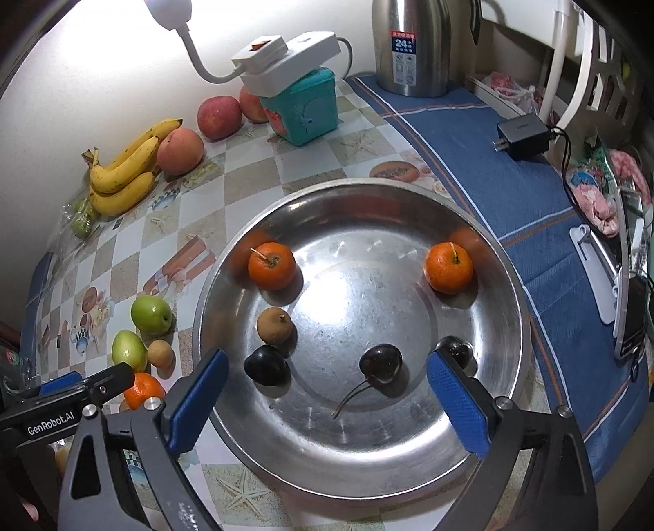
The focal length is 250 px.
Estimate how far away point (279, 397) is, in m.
0.17
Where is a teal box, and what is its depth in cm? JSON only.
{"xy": [301, 106], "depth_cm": 22.6}
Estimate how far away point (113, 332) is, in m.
0.21
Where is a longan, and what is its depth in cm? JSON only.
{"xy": [274, 326], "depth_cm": 16.7}
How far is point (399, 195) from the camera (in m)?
0.18
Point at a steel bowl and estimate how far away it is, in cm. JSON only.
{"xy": [436, 449], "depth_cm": 12.3}
